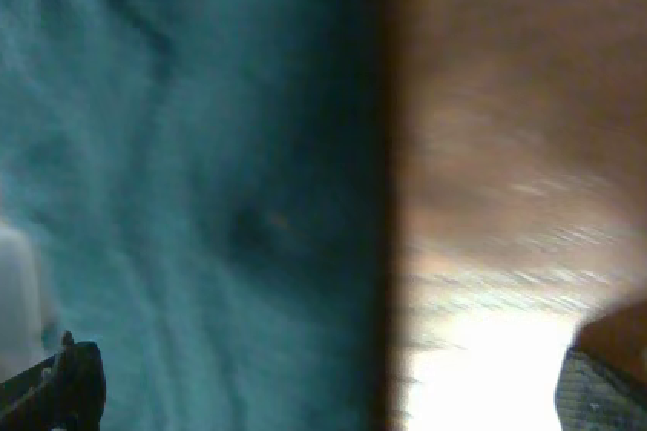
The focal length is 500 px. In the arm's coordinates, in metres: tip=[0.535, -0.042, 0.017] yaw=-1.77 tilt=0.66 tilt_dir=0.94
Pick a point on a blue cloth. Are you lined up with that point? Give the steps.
Blue cloth: pixel (160, 103)
Spot straight below the gripper: (399, 335)
Error right in the picture ≈ -0.079 m
Error up in the picture ≈ 0.054 m
Picture right, in the arm's axes = (cos(yaw), sin(yaw)) = (cos(-1.77), sin(-1.77)) = (-0.198, -0.980)
Picture up, in the arm's axes = (-sin(yaw), cos(yaw)) = (0.980, -0.198)
Move = error right × picture right + error up × picture up = -0.079 × (-0.198, -0.980) + 0.054 × (0.980, -0.198) = (0.069, 0.067) m
Goal = tip + move = (0.535, -0.042) + (0.069, 0.067) = (0.604, 0.025) m
Distance to move = √(0.069² + 0.067²) = 0.096 m
Lined up (within 0.02 m)? 0.096 ≥ 0.02, so no
